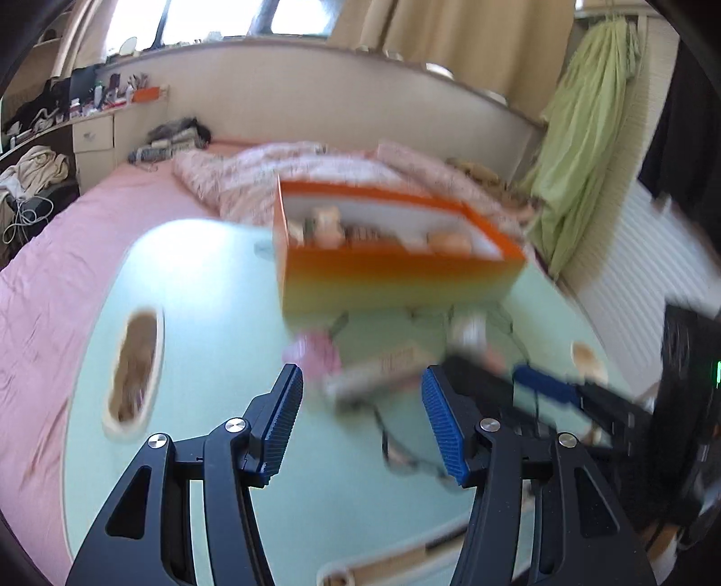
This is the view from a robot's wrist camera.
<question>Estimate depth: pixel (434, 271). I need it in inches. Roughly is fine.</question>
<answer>8 inches</answer>
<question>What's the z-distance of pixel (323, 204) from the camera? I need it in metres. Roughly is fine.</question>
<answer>0.27 metres</answer>
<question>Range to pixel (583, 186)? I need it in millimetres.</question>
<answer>594 millimetres</answer>
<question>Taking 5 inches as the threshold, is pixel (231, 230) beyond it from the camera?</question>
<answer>yes</answer>
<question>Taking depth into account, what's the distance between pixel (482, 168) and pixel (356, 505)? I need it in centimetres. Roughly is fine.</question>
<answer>119 centimetres</answer>
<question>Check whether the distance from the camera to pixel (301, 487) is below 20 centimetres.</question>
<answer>yes</answer>
